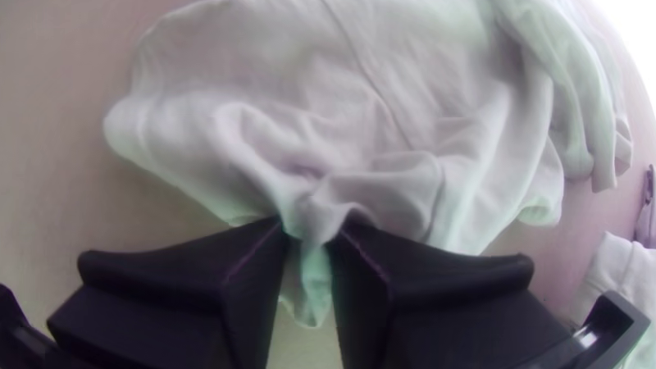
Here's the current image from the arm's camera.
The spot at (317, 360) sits 11.2 cm from the camera.
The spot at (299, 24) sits 10.4 cm from the camera.
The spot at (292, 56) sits 10.7 cm from the camera.
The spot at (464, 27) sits 11.5 cm from the camera.
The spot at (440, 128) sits 11.4 cm from the camera.
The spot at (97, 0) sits 9.4 cm from the camera.
